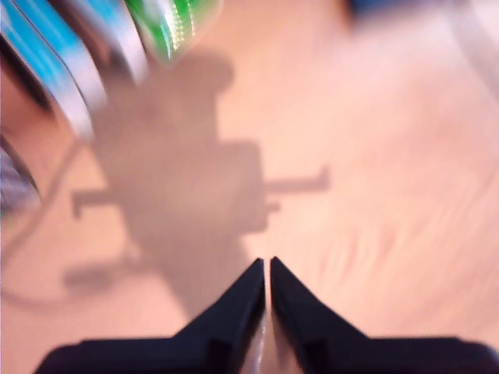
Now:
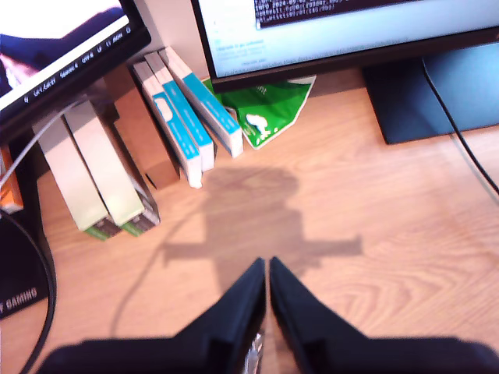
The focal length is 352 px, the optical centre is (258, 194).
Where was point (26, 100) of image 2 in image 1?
out of view
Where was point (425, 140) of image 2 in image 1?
[405, 18]
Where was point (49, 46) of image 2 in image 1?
out of view
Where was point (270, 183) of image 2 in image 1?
[195, 105]
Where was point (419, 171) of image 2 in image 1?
[399, 66]
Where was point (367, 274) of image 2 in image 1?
[341, 217]
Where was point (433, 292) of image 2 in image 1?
[422, 227]
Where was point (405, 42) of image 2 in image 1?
out of view
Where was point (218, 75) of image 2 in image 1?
out of view
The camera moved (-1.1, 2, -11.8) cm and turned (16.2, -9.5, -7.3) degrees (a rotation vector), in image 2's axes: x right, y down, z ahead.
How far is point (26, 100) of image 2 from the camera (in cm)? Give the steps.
Same point in image 1: out of view, so can't triangulate
Estimated depth ≈ 28.9 cm
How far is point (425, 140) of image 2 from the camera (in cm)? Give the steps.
Same point in image 1: (405, 18)
Lens distortion: small
Without the rotation = (405, 18) rotated by (-16.2, 9.5, 7.3) degrees = (478, 143)
Shift in x = 478 − 425 = 53 px
Pixels from centre = 478 − 258 = 220 px
Depth = (focal length × move right − pixels from centre × move ahead) ÷ shift = (352 × (-1.1) − 220 × (-11.8)) ÷ 53 = (-387.2 − (-2596)) ÷ 53 = 2208.8 ÷ 53 = 41.7 cm
